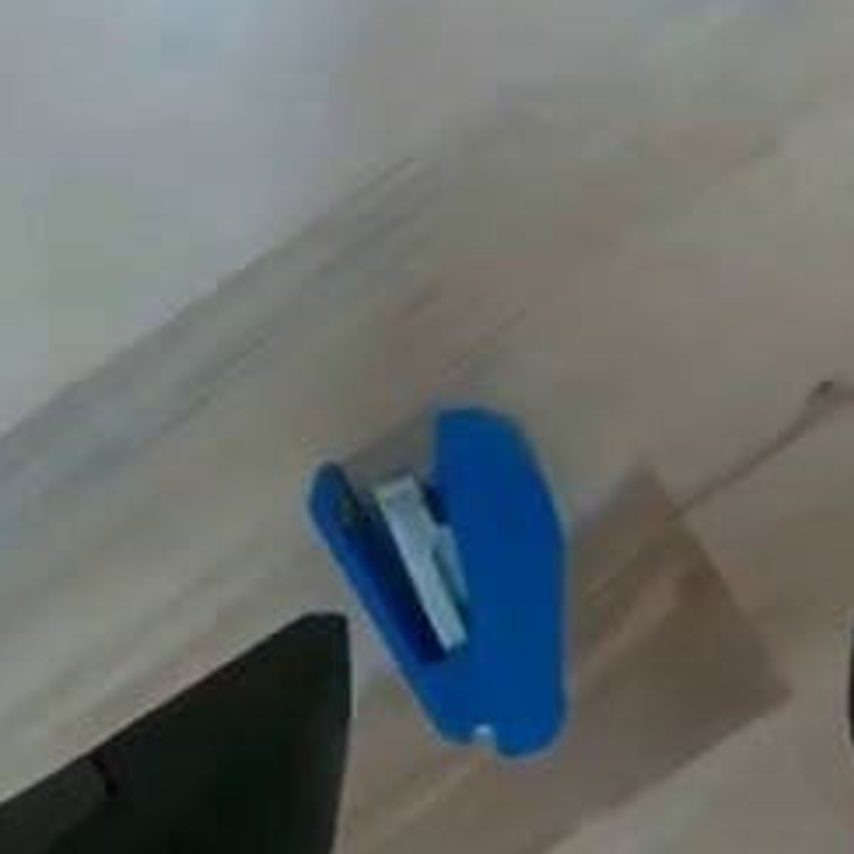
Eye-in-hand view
Planning a pinch grasp on the blue stapler: how wide is it?
Answer:
about 2.2 centimeters
How long is the blue stapler from one end to the other?
Answer:
about 3.5 centimeters
Give me the depth of the blue stapler.
Answer:
about 12.6 centimeters
